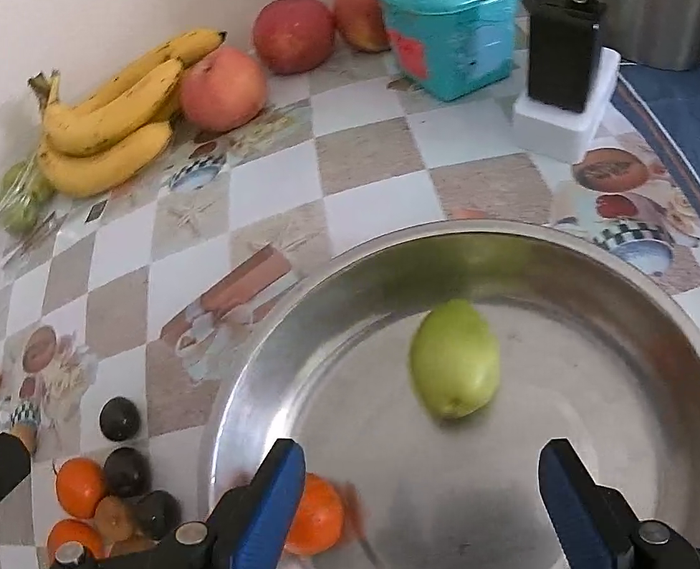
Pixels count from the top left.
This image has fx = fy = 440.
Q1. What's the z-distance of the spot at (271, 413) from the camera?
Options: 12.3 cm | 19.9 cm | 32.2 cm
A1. 19.9 cm

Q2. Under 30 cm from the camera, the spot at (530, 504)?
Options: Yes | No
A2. Yes

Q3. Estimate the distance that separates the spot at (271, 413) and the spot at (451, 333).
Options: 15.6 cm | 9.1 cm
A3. 9.1 cm

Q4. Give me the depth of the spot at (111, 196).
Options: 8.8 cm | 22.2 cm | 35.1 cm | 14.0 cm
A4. 35.1 cm

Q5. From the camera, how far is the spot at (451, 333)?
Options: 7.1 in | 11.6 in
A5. 7.1 in

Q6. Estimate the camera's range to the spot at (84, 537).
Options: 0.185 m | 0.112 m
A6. 0.185 m

